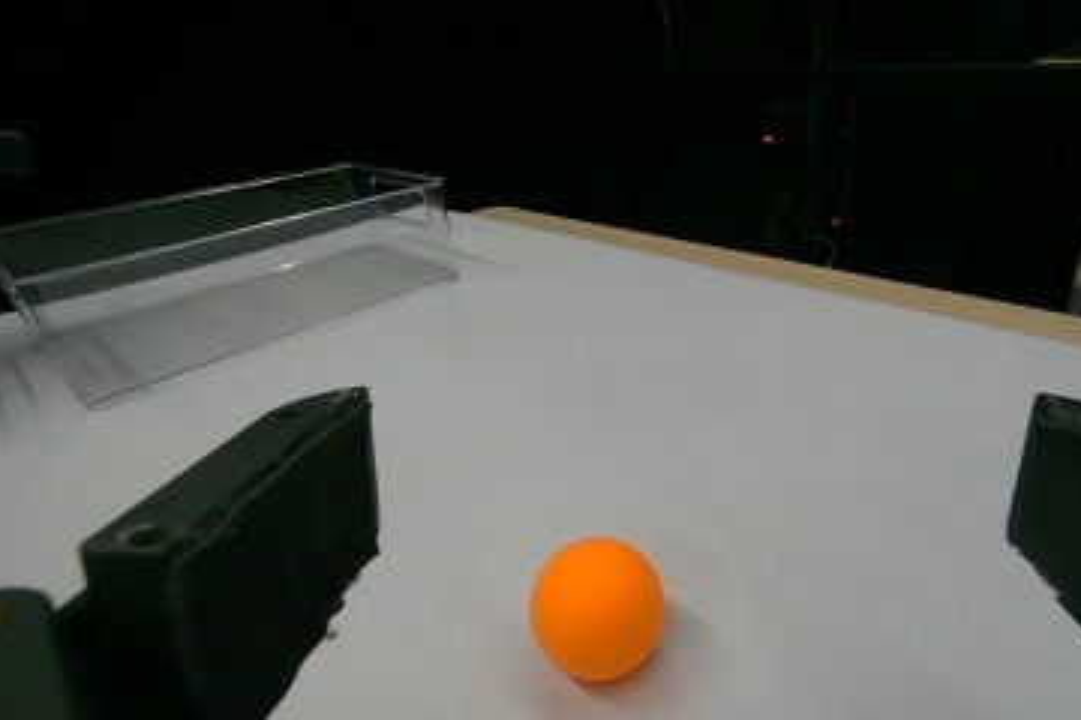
The breadth of the orange ball is about 0.04m.
The orange ball sits 0.18m from the camera.
